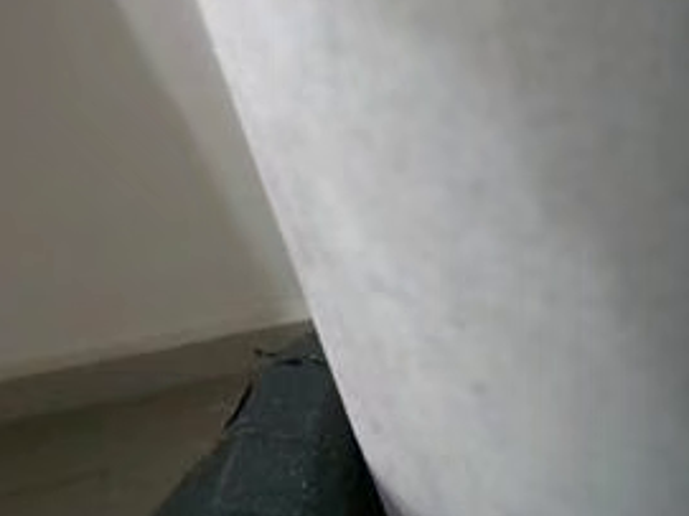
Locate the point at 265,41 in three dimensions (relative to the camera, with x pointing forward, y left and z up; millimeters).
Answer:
(55, 4, 11)

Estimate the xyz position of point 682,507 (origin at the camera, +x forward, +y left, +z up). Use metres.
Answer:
(0.062, -0.021, -0.015)

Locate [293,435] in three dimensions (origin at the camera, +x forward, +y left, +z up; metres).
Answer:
(0.074, 0.003, -0.012)

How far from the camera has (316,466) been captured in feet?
0.234

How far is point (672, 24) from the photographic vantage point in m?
0.049

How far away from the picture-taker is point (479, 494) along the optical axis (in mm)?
65

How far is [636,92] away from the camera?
50 millimetres

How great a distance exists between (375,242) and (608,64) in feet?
0.052

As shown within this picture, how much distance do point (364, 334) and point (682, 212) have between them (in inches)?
0.79

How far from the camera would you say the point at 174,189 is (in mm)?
884

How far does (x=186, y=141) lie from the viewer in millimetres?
852

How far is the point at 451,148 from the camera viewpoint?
0.171 ft

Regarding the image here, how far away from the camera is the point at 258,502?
0.069m

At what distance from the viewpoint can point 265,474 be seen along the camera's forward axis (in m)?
0.071

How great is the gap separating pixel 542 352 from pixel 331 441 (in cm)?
2.3

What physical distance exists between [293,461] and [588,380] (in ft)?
0.078
